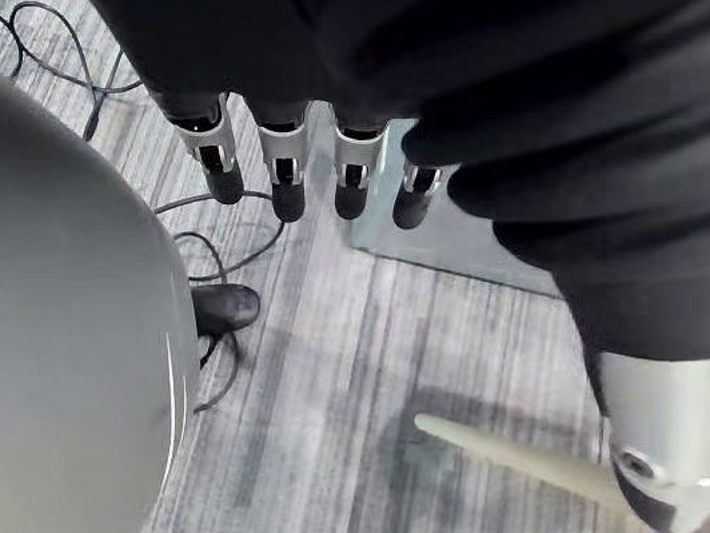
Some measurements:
### For this photo, is pixel <538, 317> or pixel <346, 416> closer to the camera?
Should be pixel <346, 416>.

### Going by depth from the camera, is pixel <223, 167> the nearer one relative to pixel <127, 163>? Reply YES or NO.
YES

### What's the camera depth reading for pixel <413, 78>? Answer in metres.
I'd estimate 0.067 m.

### which of pixel <493, 322> and pixel <162, 64> does the camera see from farther away
Pixel <493, 322> is further.

